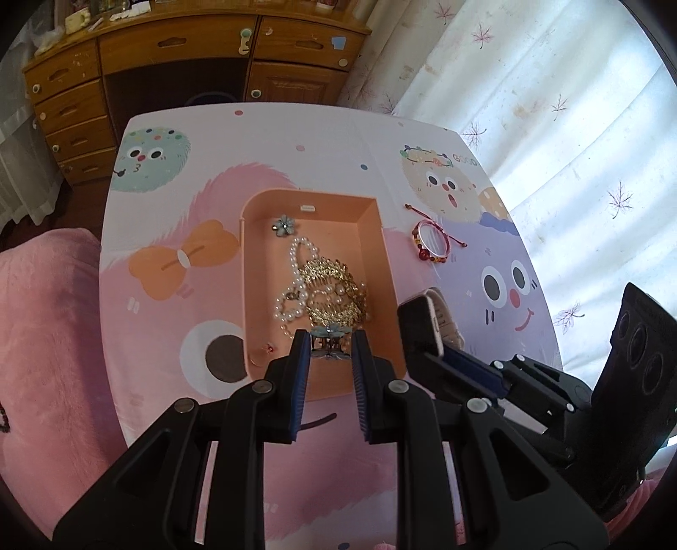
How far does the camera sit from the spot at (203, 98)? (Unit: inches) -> The depth is 25.9 inches.
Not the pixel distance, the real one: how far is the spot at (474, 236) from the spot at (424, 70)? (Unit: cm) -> Looks like 41.6 centimetres.
